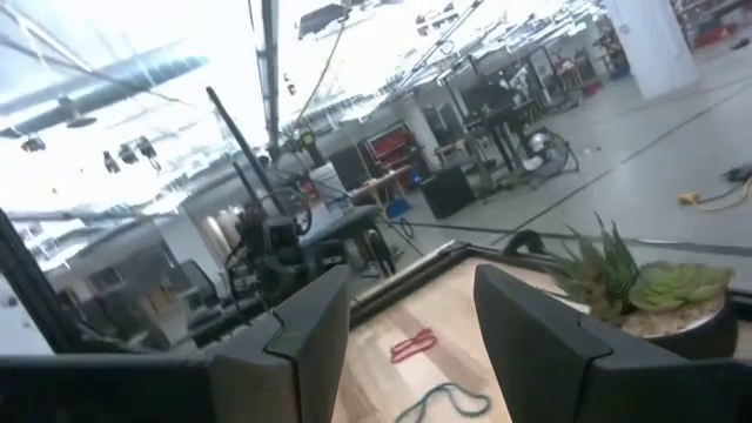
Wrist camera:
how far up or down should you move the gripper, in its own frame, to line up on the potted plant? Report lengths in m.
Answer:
0.110 m down.
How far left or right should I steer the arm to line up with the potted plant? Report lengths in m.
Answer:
0.212 m right.
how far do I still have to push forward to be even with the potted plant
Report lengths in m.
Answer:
Approx. 0.159 m.
